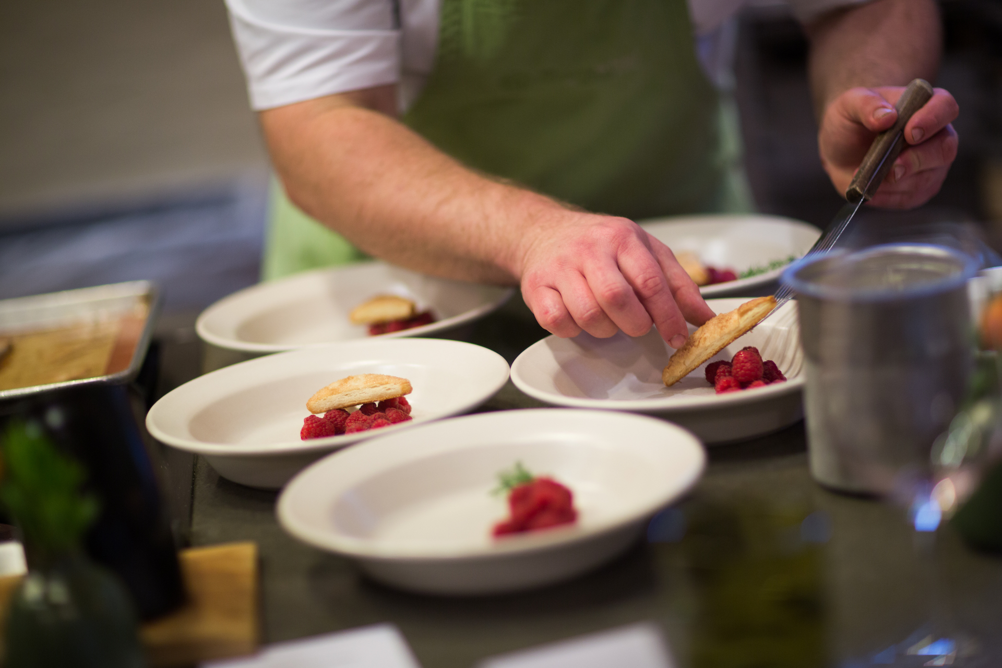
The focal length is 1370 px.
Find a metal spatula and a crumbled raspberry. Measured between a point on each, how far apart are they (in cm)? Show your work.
Metal spatula: at (868, 173), depth ≈ 100.9 cm
Crumbled raspberry: at (537, 507), depth ≈ 73.8 cm
Offset across the image ≈ 32.9 cm
Depth offset = 100.9 − 73.8 = 27.1 cm
Total distance = √(offset across the image² + depth offset²) = √(32.9² + 27.1²) = 42.6 cm
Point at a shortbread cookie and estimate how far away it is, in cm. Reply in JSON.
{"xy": [715, 337], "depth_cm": 89.0}
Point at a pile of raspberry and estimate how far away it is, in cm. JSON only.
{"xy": [357, 419], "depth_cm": 90.2}
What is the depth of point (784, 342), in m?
0.951
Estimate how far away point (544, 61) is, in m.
1.314
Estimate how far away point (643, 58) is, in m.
1.351
